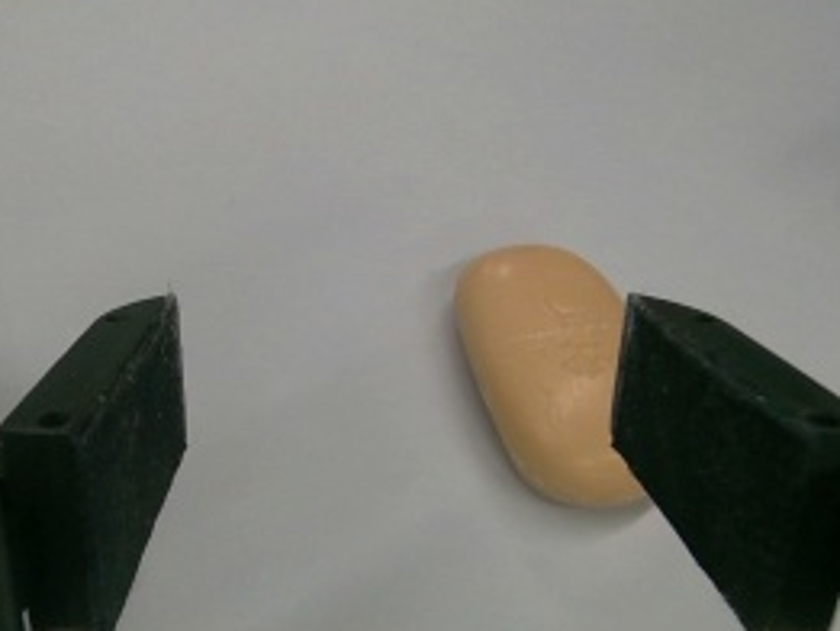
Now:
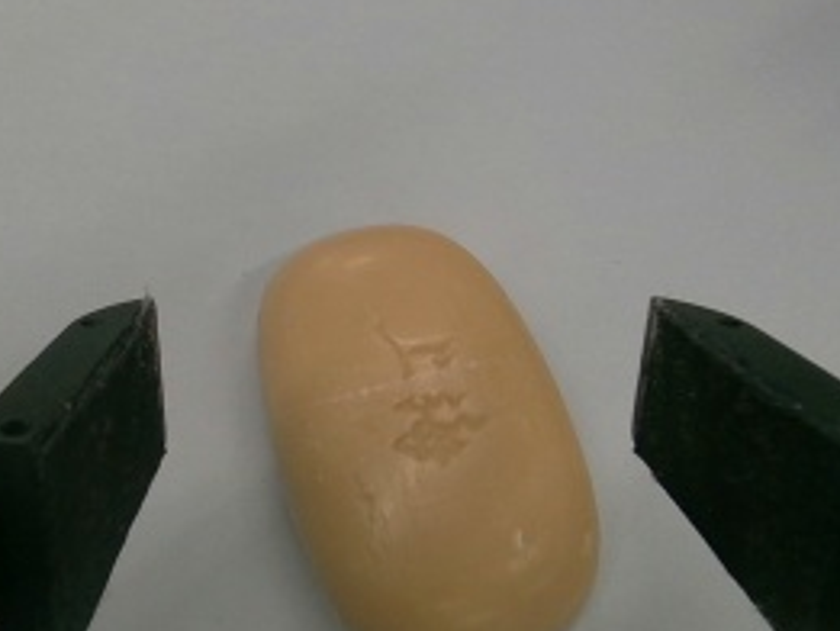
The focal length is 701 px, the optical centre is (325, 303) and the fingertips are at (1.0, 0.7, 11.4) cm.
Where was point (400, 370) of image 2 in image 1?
[561, 325]
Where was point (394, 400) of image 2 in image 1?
[558, 341]
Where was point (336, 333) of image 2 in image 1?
[517, 301]
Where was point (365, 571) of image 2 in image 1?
[545, 434]
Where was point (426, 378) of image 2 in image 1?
[576, 331]
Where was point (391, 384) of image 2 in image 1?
[556, 332]
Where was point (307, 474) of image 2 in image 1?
[504, 379]
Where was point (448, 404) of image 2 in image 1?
[591, 346]
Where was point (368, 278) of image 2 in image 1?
[532, 273]
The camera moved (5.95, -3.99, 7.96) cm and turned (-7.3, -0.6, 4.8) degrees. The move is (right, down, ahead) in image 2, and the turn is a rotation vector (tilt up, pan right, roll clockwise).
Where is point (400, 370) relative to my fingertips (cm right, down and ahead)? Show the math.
In image 1: (561, 325)
Lens distortion: small
Without the rotation = (561, 325) rotated by (7.3, 0.6, -4.8) degrees = (568, 215)
Shift in x = 568 − 400 = 168 px
Pixels from centre = 568 − 325 = 243 px
Depth = (focal length × move right − pixels from centre × move ahead) ÷ shift = (701 × 5.95 − 243 × 7.96) ÷ 168 = (4170.95 − 1934.28) ÷ 168 = 2236.67 ÷ 168 = 13.3 cm
Right of the camera = (x − centre x) × depth ÷ focal length = (400 − 325) × 13.3 ÷ 701 = 1.4 cm
Down from the camera = (y − centre y) × depth ÷ focal length = (370 − 303) × 13.3 ÷ 701 = 1.3 cm
From the fingertips = (right, down, depth) − fingertips = (1.4, 1.3, 13.3) − (1.0, 0.7, 11.4) = (0.4, 0.6, 1.9) cm
Between the fingers? no
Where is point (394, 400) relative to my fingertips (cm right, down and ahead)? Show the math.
In image 1: (558, 341)
Lens distortion: small
Without the rotation = (558, 341) rotated by (7.3, 0.6, -4.8) degrees = (566, 232)
Shift in x = 566 − 394 = 172 px
Pixels from centre = 566 − 325 = 241 px
Depth = (focal length × move right − pixels from centre × move ahead) ÷ shift = (701 × 5.95 − 241 × 7.96) ÷ 172 = (4170.95 − 1918.36) ÷ 172 = 2252.59 ÷ 172 = 13.1 cm
Right of the camera = (x − centre x) × depth ÷ focal length = (394 − 325) × 13.1 ÷ 701 = 1.3 cm
Down from the camera = (y − centre y) × depth ÷ focal length = (400 − 303) × 13.1 ÷ 701 = 1.8 cm
From the fingertips = (right, down, depth) − fingertips = (1.3, 1.8, 13.1) − (1.0, 0.7, 11.4) = (0.3, 1.1, 1.7) cm
Between the fingers? maybe
